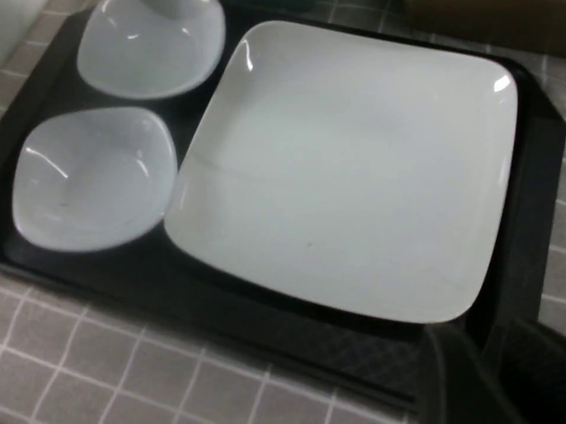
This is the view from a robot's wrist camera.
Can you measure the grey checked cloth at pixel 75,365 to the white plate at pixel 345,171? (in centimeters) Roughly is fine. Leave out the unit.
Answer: 25
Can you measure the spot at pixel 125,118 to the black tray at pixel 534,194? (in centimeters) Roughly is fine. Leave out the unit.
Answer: 32
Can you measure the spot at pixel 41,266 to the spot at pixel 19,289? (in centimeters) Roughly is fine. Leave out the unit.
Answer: 2
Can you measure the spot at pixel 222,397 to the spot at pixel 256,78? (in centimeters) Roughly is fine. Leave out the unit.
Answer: 26
